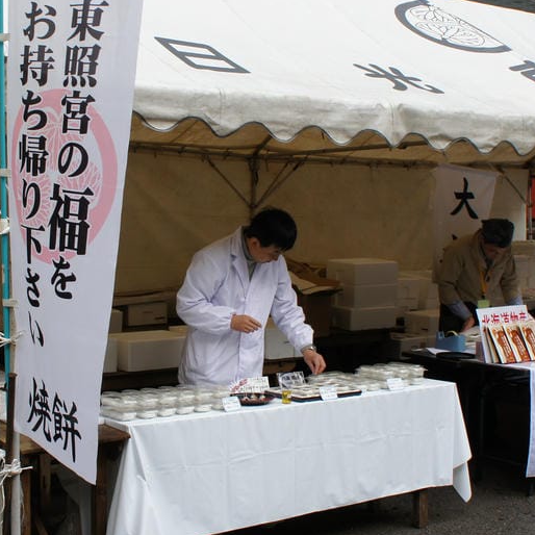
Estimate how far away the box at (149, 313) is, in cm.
595.1
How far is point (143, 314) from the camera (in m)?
5.876
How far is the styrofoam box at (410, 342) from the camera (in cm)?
695.8
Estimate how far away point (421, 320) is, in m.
7.075
